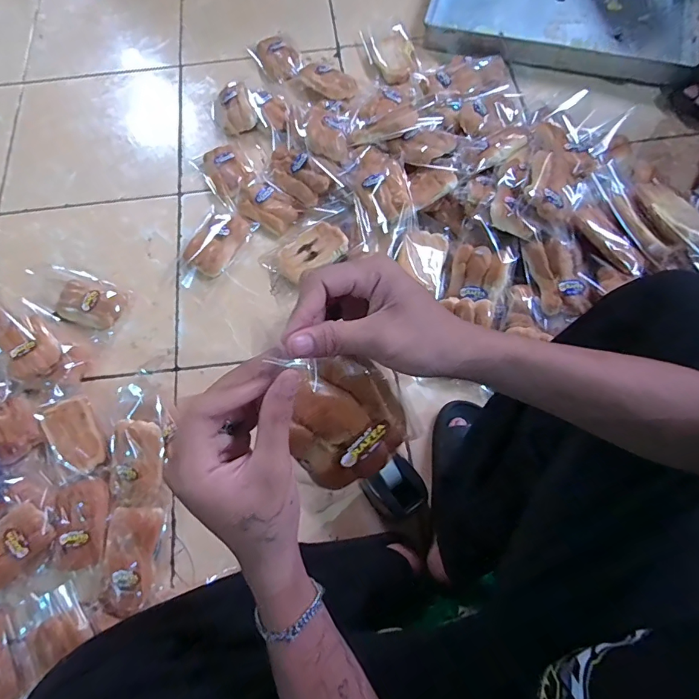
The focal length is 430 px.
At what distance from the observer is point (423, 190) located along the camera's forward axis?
0.829m

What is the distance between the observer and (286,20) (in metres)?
1.089

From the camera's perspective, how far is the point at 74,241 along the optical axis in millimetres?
871

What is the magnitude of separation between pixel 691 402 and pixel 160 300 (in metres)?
0.810

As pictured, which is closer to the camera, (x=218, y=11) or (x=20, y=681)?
(x=20, y=681)

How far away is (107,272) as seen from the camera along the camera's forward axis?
33.08 inches

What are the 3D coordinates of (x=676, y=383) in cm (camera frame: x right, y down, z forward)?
(24.0, 2.4, 33.7)

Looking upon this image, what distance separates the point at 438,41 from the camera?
105.2cm

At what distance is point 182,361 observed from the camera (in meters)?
0.786

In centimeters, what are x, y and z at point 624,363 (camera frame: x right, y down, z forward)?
(20.2, 0.9, 33.5)

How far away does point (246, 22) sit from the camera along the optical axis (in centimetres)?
108.2

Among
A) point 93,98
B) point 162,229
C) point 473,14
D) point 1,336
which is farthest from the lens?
point 473,14

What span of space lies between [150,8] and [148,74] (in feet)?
0.857

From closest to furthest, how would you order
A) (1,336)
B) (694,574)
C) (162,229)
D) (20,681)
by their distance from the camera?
1. (694,574)
2. (20,681)
3. (1,336)
4. (162,229)

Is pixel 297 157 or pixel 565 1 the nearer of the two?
pixel 297 157

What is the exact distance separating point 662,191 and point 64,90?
4.343 ft

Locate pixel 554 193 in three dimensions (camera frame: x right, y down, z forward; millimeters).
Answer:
(346, -270, 748)

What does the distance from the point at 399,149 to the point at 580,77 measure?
0.552 meters

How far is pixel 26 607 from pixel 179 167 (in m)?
0.871

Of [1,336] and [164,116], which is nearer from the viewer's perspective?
[1,336]

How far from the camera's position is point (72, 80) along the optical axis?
100.5 centimetres

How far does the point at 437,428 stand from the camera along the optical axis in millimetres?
745

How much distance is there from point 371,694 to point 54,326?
0.783 m
